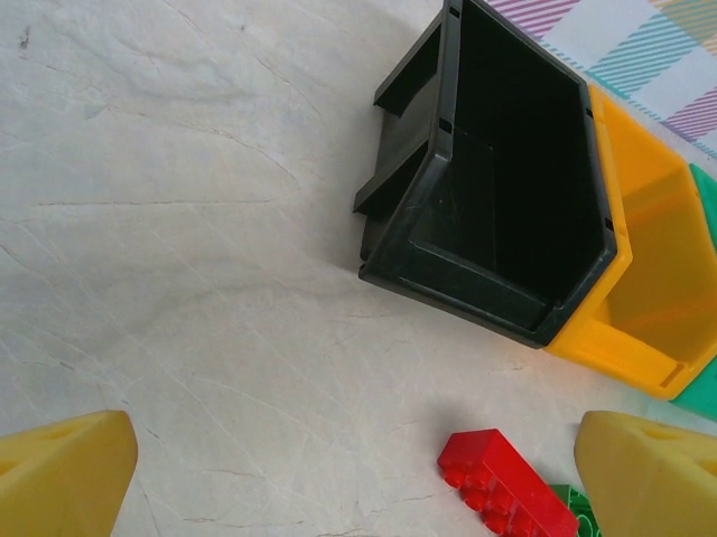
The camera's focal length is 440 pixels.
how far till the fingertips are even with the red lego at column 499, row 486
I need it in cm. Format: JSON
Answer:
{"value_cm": 6.7}
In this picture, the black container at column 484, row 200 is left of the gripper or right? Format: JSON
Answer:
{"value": "right"}
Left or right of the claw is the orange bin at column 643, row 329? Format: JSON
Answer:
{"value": "right"}
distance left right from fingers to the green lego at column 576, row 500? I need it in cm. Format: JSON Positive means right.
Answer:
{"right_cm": 11.7}
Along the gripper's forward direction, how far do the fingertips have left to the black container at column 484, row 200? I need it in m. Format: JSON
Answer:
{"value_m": 0.234}
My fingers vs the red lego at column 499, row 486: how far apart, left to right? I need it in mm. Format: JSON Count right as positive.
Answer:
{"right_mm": 66}
